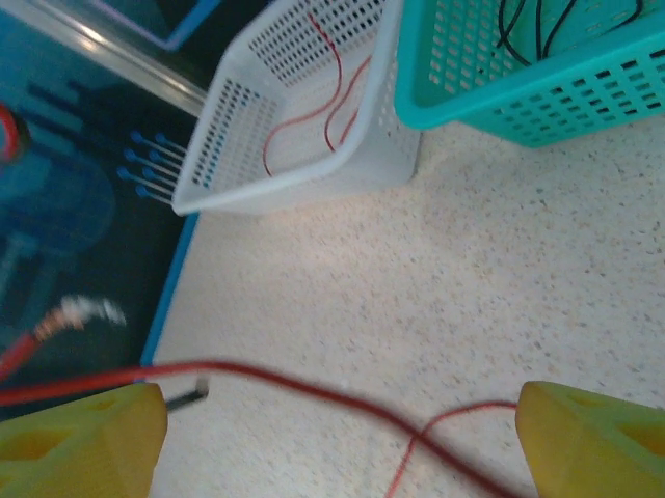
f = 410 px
[request] Please determine whether pixel x=642, y=112 is closer to the camera than pixel x=35, y=313.
1) Yes
2) No
[reply] 1) Yes
[request] Estimate how far from the lens pixel x=205, y=452 is.
1) 12in
2) 19in
[reply] 2) 19in
[request] Does pixel x=3, y=288 lie beyond 51in of the camera?
1) No
2) Yes
[reply] 1) No
[request] distance from camera to pixel x=237, y=414?
1) 4in
2) 9in
3) 18in
4) 2in
[reply] 3) 18in
[request] Let me check the distance from pixel x=35, y=313 to pixel x=622, y=215.
1) 15in
2) 30in
[reply] 2) 30in
[request] For this image, is pixel x=622, y=215 less than 17in away from the camera?
1) No
2) Yes
[reply] 2) Yes
[request] Estimate the distance between the camera and pixel x=287, y=148.
1) 6in
2) 12in
3) 22in
[reply] 3) 22in
